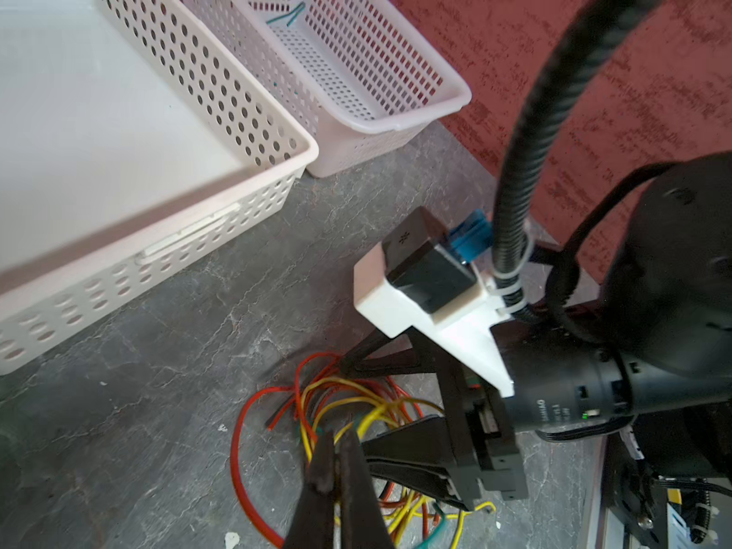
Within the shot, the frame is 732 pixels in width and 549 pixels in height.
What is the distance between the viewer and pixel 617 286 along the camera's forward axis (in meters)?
0.137

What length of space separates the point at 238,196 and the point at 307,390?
14.5 centimetres

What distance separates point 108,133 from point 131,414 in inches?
9.14

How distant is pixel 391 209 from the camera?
0.402m

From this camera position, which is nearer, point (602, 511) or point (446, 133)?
point (602, 511)

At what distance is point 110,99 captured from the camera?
273mm

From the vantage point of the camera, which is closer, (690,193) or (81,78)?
(690,193)

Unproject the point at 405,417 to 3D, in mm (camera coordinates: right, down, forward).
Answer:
(30, 109, 256)

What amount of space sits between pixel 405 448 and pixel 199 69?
0.347 m

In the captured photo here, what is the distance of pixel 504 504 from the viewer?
0.929 feet

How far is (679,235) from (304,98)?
10.37 inches

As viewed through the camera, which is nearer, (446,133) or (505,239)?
(505,239)

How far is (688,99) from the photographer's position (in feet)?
1.547

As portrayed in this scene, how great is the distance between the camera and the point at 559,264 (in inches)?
5.86

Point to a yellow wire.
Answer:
(368, 417)

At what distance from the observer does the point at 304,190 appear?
345 millimetres

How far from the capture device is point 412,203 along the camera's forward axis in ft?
1.413

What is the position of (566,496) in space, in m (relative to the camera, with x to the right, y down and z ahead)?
(0.192, 0.202, 0.321)
